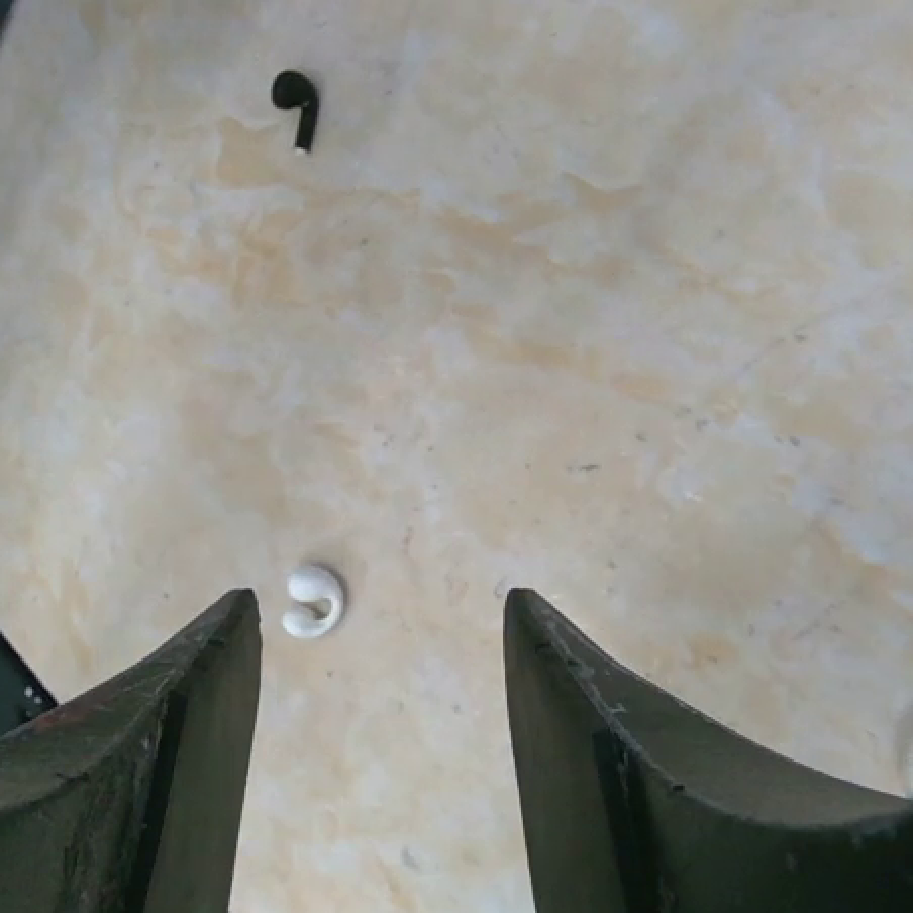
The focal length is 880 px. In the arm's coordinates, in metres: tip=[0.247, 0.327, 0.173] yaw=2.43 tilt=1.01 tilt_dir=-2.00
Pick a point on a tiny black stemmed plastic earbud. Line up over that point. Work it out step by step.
Tiny black stemmed plastic earbud: pixel (293, 89)
Going straight down, the gripper lands at: (579, 587)
Gap right in the picture ≈ -0.104 m
Gap up in the picture ≈ 0.190 m
Picture right, in the arm's axes = (cos(yaw), sin(yaw)) = (cos(2.43), sin(2.43)) = (-0.757, 0.653)
Picture up, in the arm's axes = (-sin(yaw), cos(yaw)) = (-0.653, -0.757)
Move = gap right × picture right + gap up × picture up = -0.104 × (-0.757, 0.653) + 0.190 × (-0.653, -0.757) = (-0.045, -0.212) m
New position = tip + move = (0.247, 0.327) + (-0.045, -0.212) = (0.202, 0.115) m
Length of the move = √((-0.045)² + (-0.212)²) = 0.217 m
Already lined up (within 0.02 m)? 0.217 ≥ 0.02, so no
